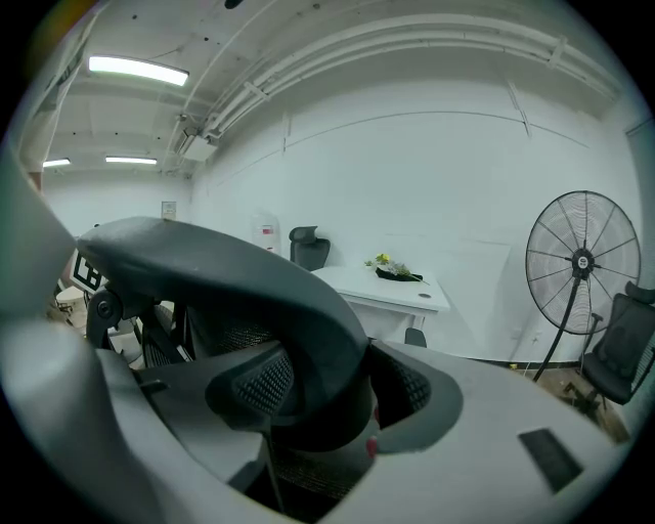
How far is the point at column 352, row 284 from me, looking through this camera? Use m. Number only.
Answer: 1.05
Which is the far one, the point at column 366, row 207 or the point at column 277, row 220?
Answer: point at column 277, row 220
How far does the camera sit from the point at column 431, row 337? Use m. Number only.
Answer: 1.27
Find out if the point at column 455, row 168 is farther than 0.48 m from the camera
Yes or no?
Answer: Yes.
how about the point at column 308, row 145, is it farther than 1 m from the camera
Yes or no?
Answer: Yes.
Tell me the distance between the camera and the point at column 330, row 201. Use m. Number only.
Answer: 1.62
